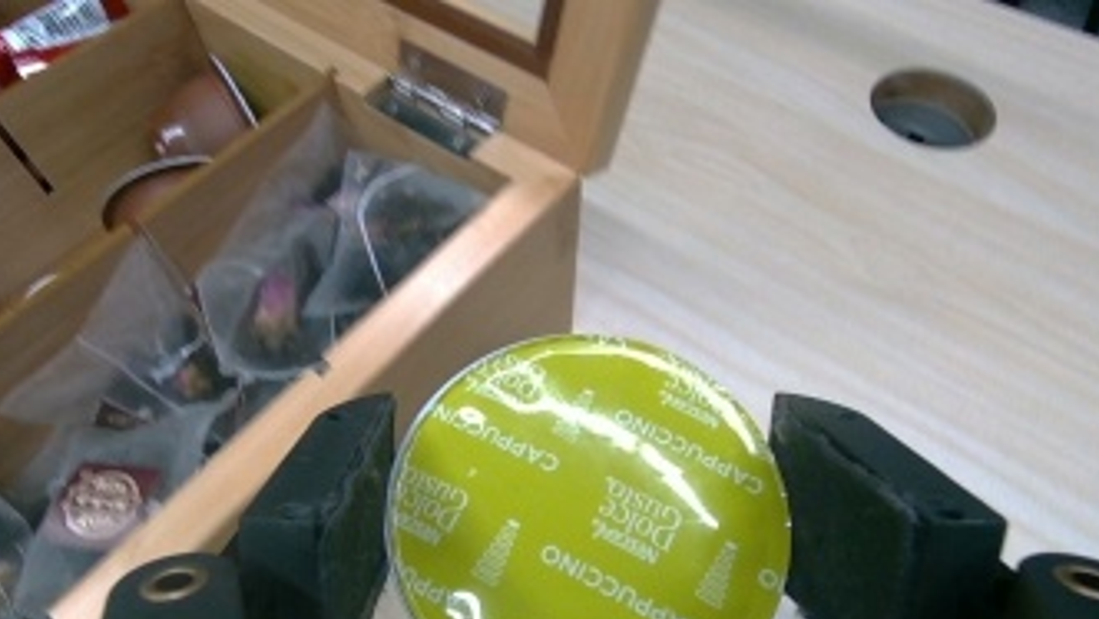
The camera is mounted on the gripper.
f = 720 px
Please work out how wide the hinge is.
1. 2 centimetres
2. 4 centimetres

1.

